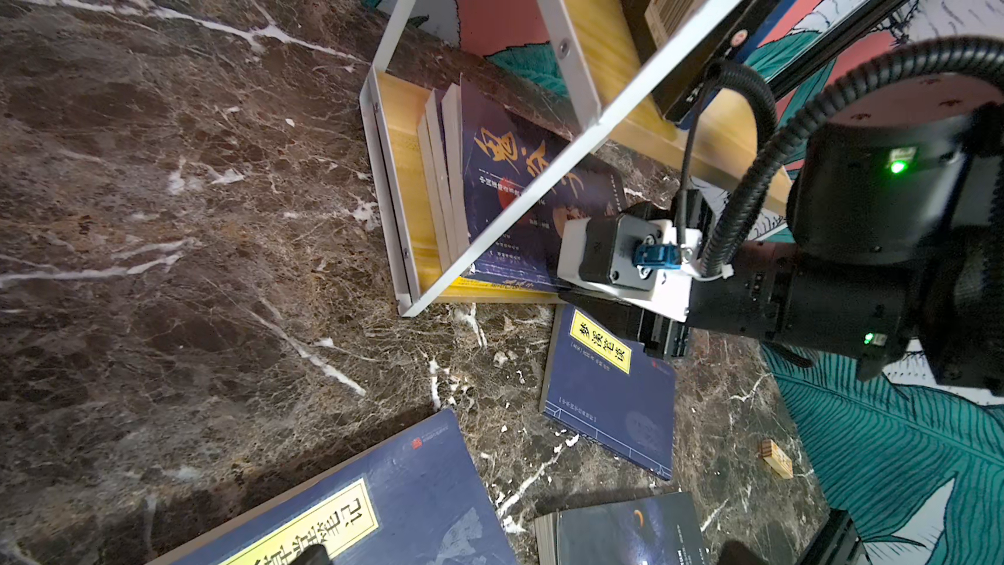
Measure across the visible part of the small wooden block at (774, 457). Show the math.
Physical size: about 6.9 cm
Edges: (760, 444), (793, 476)
Apparent size = sqrt((793 - 760)^2 + (476 - 444)^2) = 46 px
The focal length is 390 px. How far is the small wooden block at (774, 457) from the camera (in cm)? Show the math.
Distance = focal length * physical size / apparent size = 390 * 6.9 / 46 = 58.5 cm
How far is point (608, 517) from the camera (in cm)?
34.5
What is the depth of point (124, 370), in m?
0.205
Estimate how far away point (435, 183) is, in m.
0.314
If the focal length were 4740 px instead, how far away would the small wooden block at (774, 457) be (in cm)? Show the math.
Distance = focal length * physical size / apparent size = 4740 * 6.9 / 46 = 711.0 cm
